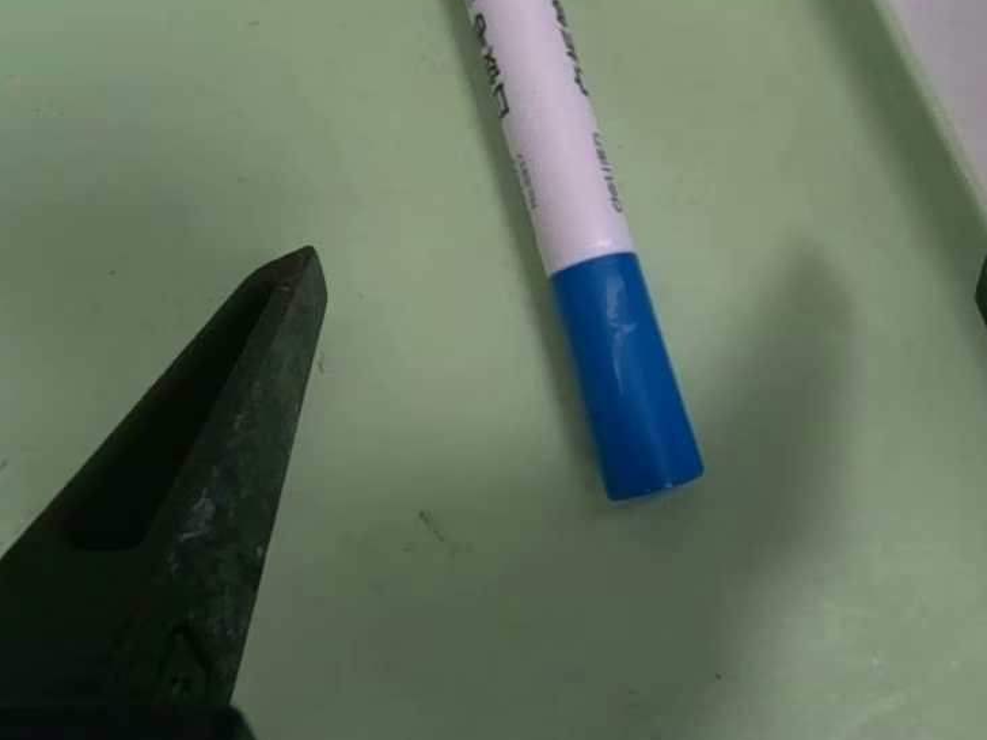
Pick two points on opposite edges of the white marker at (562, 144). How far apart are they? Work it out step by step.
Real span ≈ 1.5 cm
Edges: (513, 159), (599, 134)
Apparent span = √((599 − 513)² + (159 − 134)²) = 90 px
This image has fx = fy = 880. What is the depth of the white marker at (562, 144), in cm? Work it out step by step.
Distance from the camera = focal length × real span ÷ apparent span = 880 × 1.5 ÷ 90 = 14.7 cm
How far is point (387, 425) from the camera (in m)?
0.146
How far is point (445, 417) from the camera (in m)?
0.147
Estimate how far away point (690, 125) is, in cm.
15.9
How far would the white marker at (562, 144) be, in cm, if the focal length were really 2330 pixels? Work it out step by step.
Distance from the camera = focal length × real span ÷ apparent span = 2330 × 1.5 ÷ 90 = 38.8 cm
